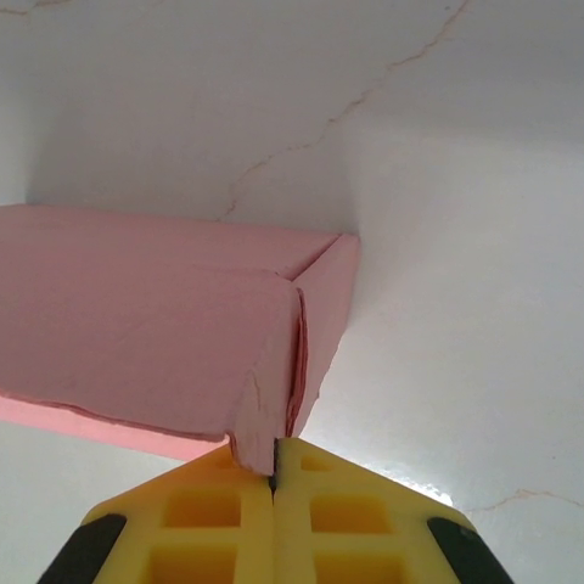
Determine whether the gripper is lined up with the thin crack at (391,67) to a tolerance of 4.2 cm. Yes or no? no
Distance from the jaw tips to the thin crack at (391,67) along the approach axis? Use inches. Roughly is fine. Roughly 5 in ahead of the tips.
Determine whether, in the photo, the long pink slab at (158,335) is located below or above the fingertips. The long pink slab at (158,335) appears above the fingertips in the photo.
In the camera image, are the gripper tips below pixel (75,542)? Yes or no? No.
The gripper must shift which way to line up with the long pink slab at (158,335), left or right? From what I can see, left.
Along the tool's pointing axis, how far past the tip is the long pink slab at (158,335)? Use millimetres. Roughly 6 mm.
